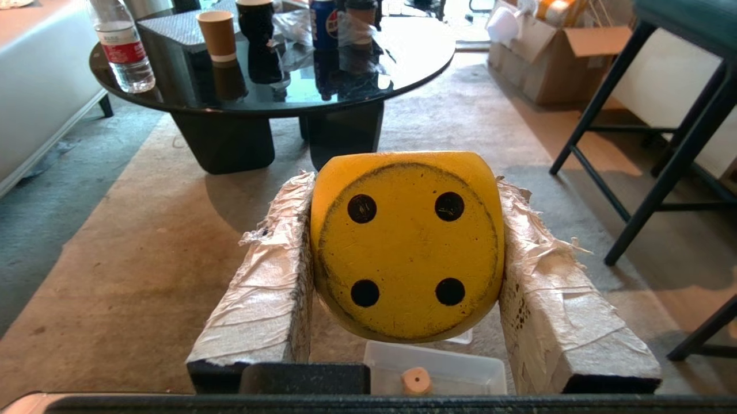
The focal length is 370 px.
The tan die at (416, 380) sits 71.0 centimetres from the camera.
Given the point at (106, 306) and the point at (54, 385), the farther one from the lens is the point at (106, 306).
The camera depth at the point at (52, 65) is 112.6 centimetres.
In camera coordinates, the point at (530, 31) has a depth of 157.0 centimetres.
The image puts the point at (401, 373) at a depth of 76.3 centimetres.
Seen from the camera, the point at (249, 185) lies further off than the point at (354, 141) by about 17.5 centimetres.
